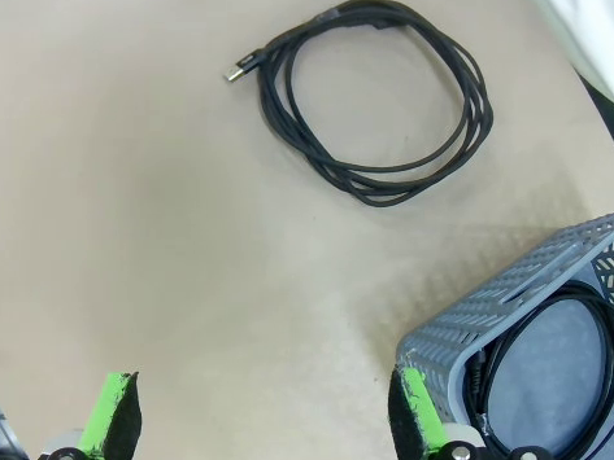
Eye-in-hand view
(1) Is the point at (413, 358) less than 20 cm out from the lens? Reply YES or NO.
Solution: NO
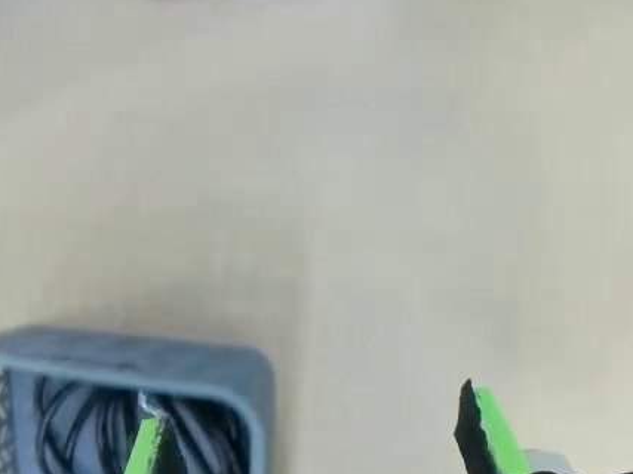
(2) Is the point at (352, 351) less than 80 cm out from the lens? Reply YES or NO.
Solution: YES
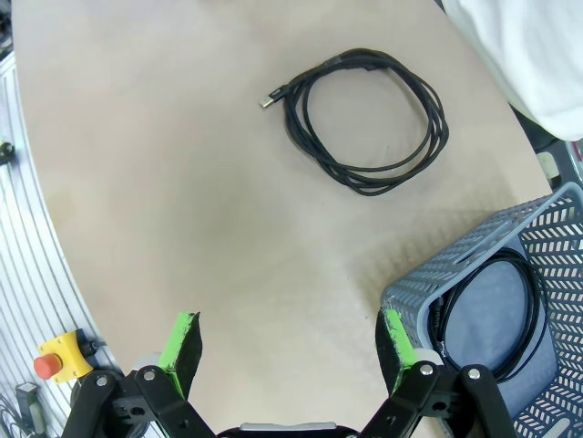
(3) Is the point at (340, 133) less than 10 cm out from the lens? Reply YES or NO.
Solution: NO
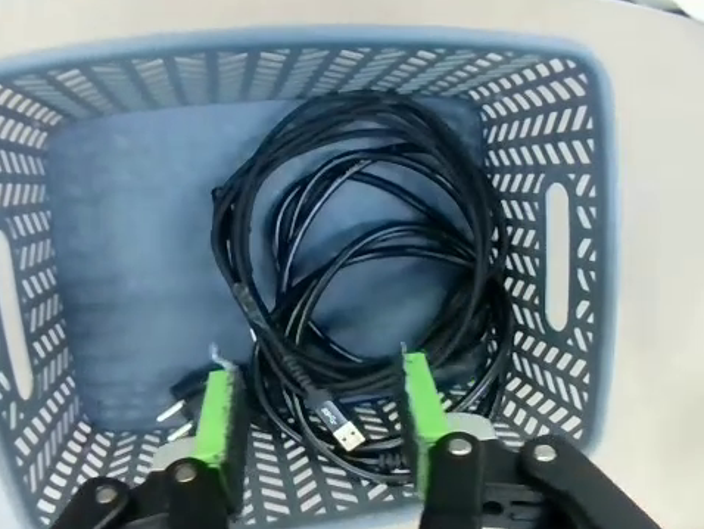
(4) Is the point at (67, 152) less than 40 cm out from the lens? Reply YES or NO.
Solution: YES
